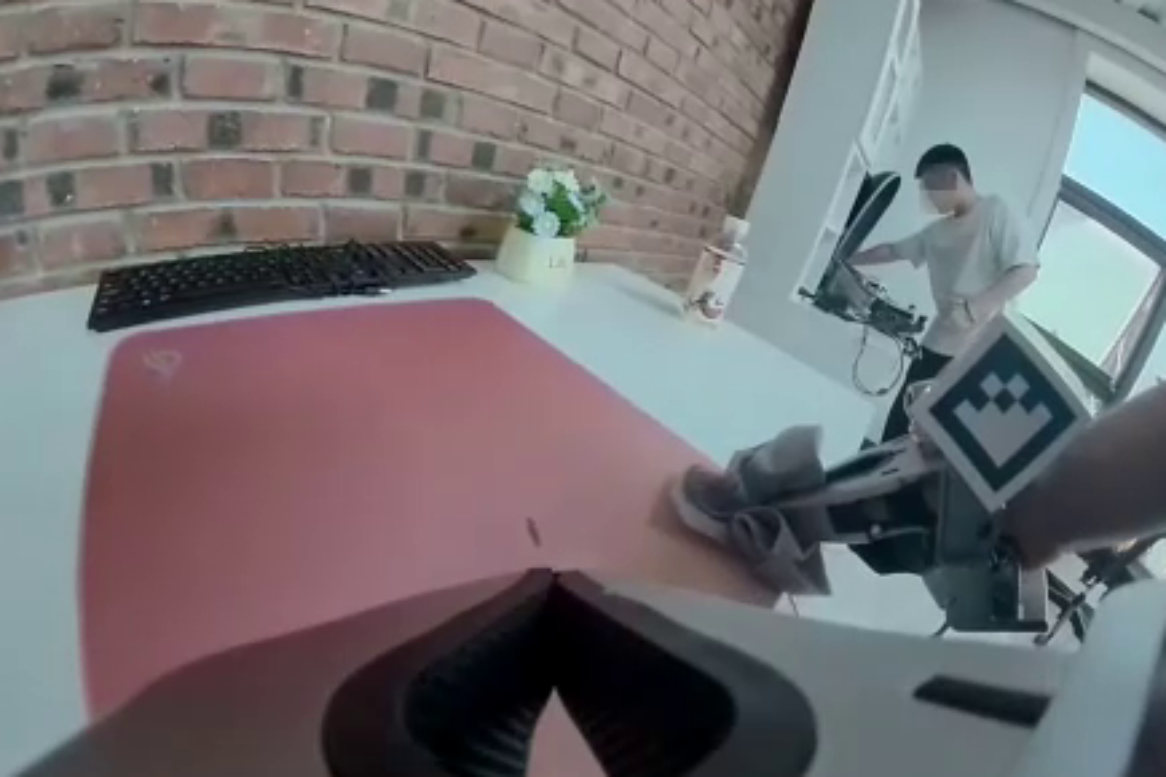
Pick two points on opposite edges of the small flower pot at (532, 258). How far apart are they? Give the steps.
Actual size ≈ 11.2 cm
Edges: (500, 251), (571, 266)
Size in the image = √((571 − 500)² + (266 − 251)²) = 73 px
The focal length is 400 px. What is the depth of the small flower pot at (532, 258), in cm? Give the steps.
Depth = focal length × actual size / size in the image = 400 × 11.2 / 73 = 61.4 cm
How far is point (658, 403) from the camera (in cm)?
38.3
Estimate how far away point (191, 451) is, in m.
0.191
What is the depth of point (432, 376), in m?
0.326
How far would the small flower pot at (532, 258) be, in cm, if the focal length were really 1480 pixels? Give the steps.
Depth = focal length × actual size / size in the image = 1480 × 11.2 / 73 = 227.1 cm
